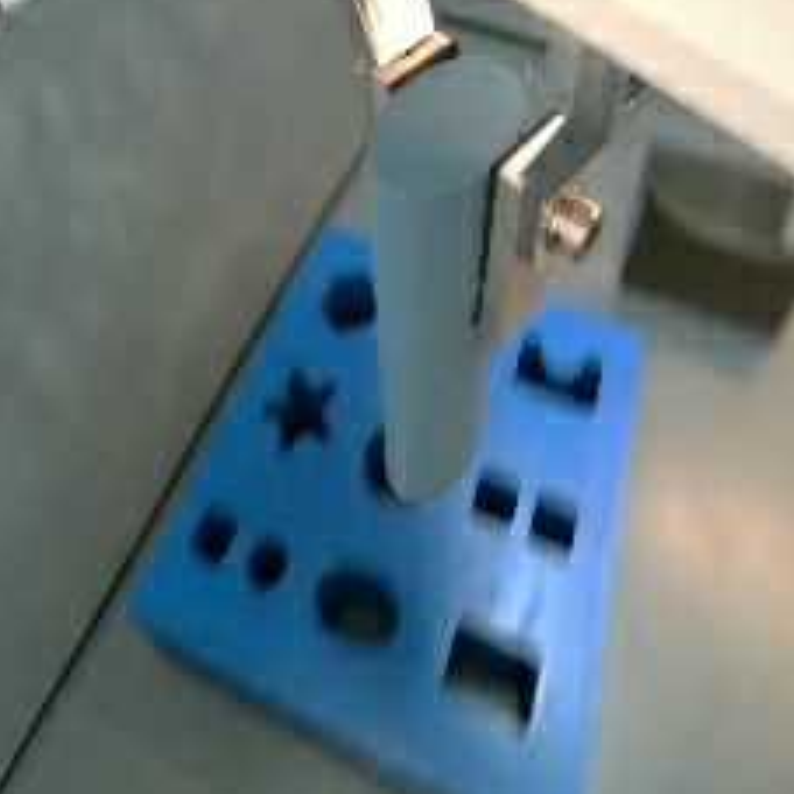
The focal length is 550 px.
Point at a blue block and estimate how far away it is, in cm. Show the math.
Position in the image: (452, 641)
Endpoints: (204, 454), (605, 590)
Size in pixels = √((605 - 204)² + (590 - 454)²) = 423 px
Real size ≈ 22.6 cm
Distance from the camera = focal length × real size / size in pixels = 550 × 22.6 / 423 = 29.4 cm
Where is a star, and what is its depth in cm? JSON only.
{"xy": [299, 410], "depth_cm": 34.8}
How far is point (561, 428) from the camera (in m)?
0.320
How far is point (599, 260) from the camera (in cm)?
45.0
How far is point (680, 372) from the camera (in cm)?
39.8
